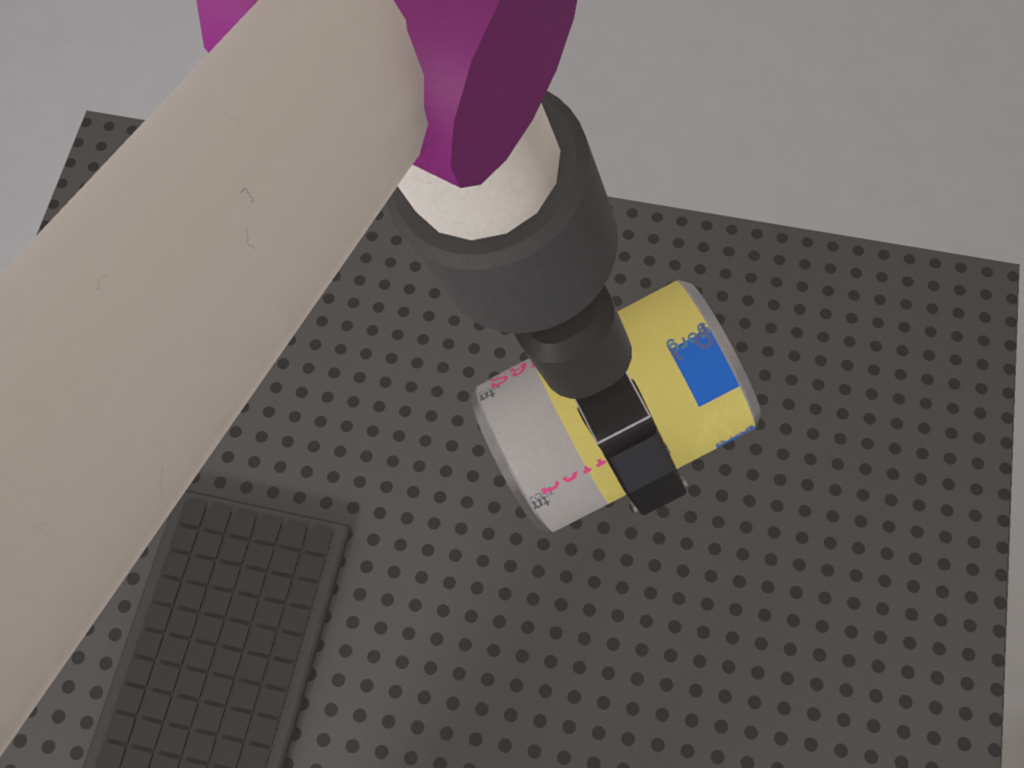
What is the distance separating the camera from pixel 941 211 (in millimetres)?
1768

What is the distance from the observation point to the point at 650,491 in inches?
16.21

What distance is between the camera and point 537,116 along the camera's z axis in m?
0.281

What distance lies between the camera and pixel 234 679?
2.589 ft

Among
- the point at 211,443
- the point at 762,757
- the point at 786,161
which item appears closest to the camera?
the point at 211,443

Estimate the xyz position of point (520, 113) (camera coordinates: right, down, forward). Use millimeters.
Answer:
(2, -60, 255)

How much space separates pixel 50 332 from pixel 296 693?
66.6cm

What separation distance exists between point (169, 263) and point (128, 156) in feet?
0.083

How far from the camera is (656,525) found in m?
0.842

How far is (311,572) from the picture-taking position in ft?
2.670

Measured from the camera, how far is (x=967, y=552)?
0.832 metres

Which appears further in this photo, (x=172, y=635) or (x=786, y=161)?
(x=786, y=161)

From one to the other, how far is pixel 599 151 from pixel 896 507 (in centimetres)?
108.1

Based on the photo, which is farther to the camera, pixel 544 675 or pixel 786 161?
pixel 786 161

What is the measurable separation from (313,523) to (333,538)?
0.019m

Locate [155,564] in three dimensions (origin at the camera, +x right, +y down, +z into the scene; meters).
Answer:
(-0.254, 0.128, 0.820)

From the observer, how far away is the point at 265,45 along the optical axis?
0.202m

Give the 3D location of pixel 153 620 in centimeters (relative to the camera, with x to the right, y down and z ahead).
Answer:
(-24.9, 16.5, 80.2)

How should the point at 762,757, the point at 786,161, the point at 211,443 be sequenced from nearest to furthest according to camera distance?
1. the point at 211,443
2. the point at 762,757
3. the point at 786,161

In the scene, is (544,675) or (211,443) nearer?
(211,443)

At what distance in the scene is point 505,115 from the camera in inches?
9.70

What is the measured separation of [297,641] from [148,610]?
10.8cm

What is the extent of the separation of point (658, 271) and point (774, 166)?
96.2 cm
